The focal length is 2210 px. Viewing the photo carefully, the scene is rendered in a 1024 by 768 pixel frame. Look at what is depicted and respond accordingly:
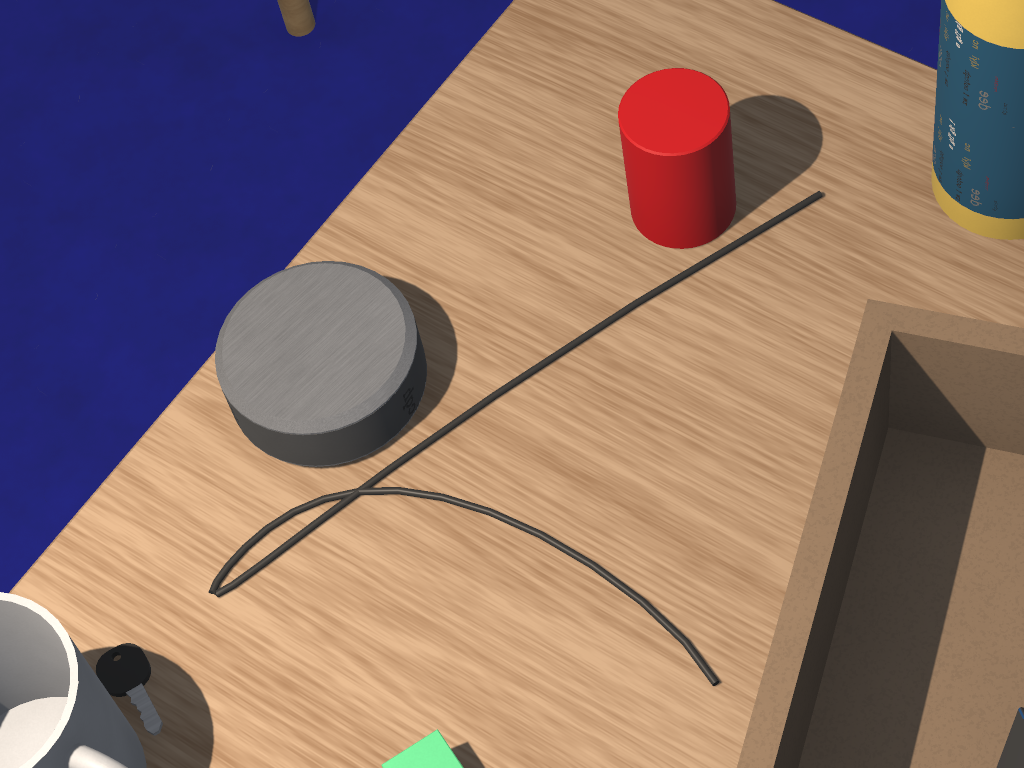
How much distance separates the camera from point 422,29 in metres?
2.063

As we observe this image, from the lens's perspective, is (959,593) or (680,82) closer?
(959,593)

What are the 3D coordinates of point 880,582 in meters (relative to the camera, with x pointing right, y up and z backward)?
(0.143, -0.077, -0.855)

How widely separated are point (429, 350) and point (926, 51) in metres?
1.144

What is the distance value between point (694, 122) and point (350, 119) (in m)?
1.142

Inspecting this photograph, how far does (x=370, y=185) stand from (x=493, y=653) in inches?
9.48

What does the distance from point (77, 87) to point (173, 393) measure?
369 mm

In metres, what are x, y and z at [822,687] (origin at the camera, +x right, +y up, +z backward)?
(0.118, -0.115, -0.836)

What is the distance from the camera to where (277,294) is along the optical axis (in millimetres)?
925

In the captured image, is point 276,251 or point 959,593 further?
point 276,251

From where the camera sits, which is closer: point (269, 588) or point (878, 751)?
point (878, 751)

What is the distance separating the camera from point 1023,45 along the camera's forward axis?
0.830 m

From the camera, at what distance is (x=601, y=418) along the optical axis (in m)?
0.914

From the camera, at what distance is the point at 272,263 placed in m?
1.941

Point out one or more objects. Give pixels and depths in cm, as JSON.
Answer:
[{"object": "key", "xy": [129, 681], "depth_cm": 87.4}]

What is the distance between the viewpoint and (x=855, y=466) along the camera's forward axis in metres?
0.804

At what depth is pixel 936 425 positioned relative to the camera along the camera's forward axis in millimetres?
878

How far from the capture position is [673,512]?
886mm
